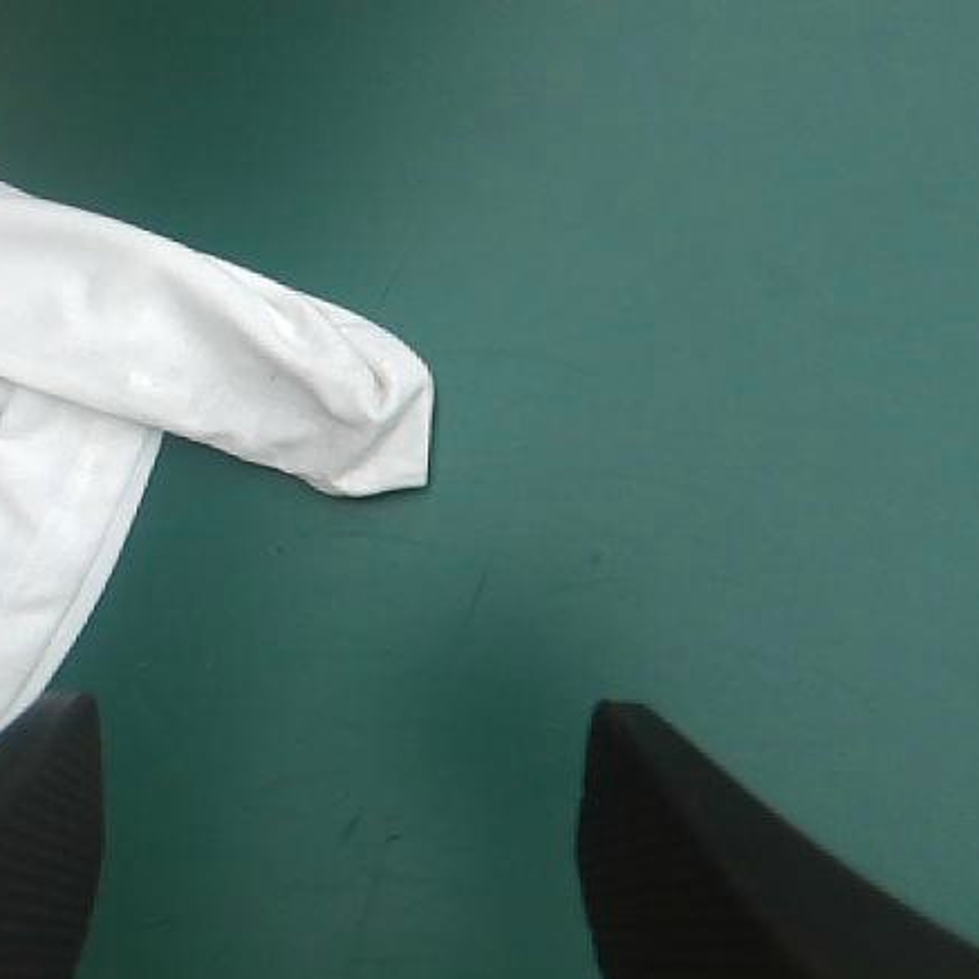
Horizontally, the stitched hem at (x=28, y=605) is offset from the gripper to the left.
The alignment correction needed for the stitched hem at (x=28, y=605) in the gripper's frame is 102 millimetres to the left and 94 millimetres down.
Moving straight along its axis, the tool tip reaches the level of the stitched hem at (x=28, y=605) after 227 millimetres.
